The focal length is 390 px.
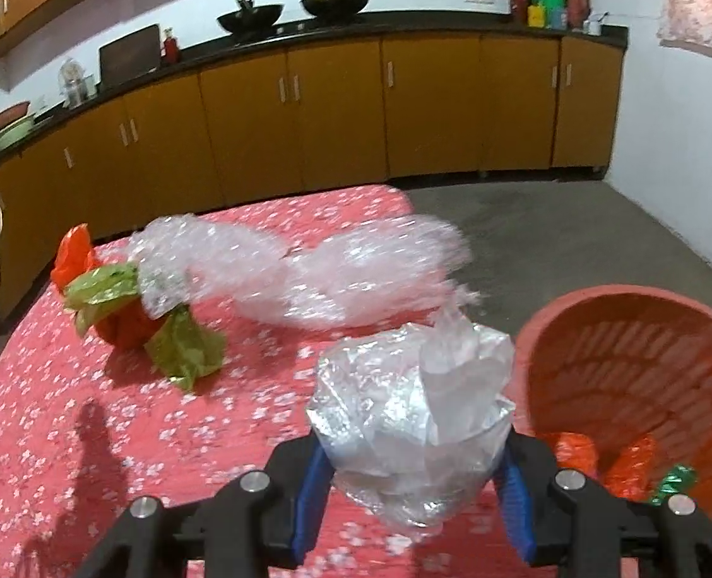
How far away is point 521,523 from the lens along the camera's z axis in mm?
63

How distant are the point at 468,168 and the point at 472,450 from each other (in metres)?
1.770

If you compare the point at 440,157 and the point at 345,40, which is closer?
the point at 345,40

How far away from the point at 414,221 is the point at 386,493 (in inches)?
7.75

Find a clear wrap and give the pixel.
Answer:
(314, 274)

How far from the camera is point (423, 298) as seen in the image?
0.253m

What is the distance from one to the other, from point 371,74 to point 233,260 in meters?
1.453

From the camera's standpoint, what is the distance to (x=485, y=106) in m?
1.495

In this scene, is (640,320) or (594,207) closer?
(640,320)

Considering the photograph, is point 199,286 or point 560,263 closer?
point 199,286

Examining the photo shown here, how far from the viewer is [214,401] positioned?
25.4 centimetres

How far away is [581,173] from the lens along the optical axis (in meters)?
1.738

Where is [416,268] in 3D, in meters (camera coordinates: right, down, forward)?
(0.038, -0.013, 0.247)

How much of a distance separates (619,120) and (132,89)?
2.281 m

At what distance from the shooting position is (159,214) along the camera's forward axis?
170.3 centimetres

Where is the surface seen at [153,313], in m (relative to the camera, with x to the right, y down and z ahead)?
(-0.129, 0.014, 0.221)

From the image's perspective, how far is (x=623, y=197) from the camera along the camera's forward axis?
5.047 feet

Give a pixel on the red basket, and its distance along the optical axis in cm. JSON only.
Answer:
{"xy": [700, 344], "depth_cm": 25.5}

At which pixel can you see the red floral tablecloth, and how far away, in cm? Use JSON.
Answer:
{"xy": [99, 470], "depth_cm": 21.0}

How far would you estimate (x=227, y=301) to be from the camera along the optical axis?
0.350 metres
